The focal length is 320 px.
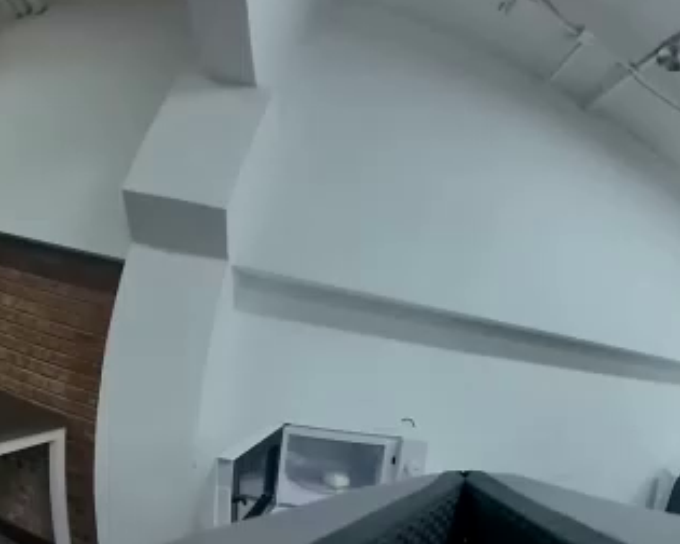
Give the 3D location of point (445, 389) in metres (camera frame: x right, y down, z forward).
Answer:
(0.438, 0.515, 1.303)

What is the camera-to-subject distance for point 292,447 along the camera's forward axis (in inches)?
33.97

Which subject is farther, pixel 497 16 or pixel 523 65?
pixel 523 65

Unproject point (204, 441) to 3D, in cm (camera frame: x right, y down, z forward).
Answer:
(-52.9, 58.7, 113.7)

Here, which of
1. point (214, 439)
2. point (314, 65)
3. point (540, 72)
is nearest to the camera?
point (214, 439)

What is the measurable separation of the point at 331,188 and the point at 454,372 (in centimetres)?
93.8

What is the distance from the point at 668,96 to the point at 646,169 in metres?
0.544

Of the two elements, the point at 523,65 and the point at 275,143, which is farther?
the point at 523,65

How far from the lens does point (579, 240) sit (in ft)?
4.498

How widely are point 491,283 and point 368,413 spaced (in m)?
0.761

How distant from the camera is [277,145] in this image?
138.8 cm

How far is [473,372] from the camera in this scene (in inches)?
52.15

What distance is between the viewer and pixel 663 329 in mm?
1265

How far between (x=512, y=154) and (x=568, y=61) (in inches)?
32.22

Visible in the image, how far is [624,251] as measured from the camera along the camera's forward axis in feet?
4.529

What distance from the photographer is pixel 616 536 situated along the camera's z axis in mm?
37

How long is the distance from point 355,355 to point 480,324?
0.591 metres

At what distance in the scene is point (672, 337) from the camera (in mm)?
1255

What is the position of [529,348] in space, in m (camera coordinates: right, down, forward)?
(0.902, 0.368, 1.354)

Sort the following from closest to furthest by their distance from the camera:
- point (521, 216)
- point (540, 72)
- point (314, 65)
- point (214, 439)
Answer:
point (214, 439) < point (521, 216) < point (314, 65) < point (540, 72)

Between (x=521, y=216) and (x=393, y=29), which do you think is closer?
(x=521, y=216)

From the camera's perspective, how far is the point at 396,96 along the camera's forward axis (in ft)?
4.940

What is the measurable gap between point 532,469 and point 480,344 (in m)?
0.701
